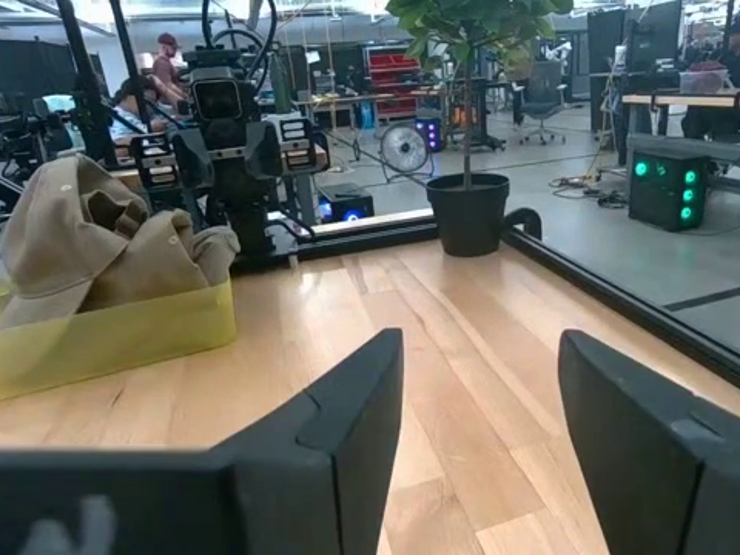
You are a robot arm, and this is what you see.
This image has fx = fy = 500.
Query: Looking at a transparency of this image from its reverse side, is the tan hat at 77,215 to the right or left?
Result: Right
Query: To set a sponge in the opposite half of the image from the tan hat, should the robot put it in the right or left half?
Result: Right
Query: Which half of the photo could you skip when looking for the part of the yellow tray at 23,359, left or right?
Result: Right
